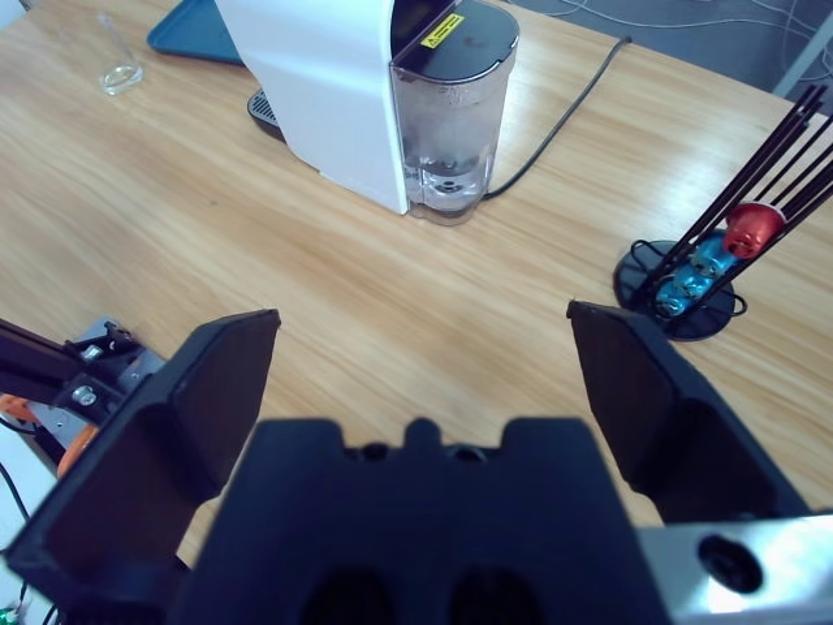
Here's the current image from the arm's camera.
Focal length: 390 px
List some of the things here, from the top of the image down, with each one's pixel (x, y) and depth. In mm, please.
blue tray: [194, 27], 602 mm
clear glass cup: [95, 42], 611 mm
white coffee machine: [396, 103], 312 mm
red coffee capsule: [751, 227], 251 mm
blue coffee capsule: [710, 259], 283 mm
black capsule holder: [648, 264], 384 mm
blue coffee capsule: [687, 280], 313 mm
blue coffee capsule: [669, 301], 339 mm

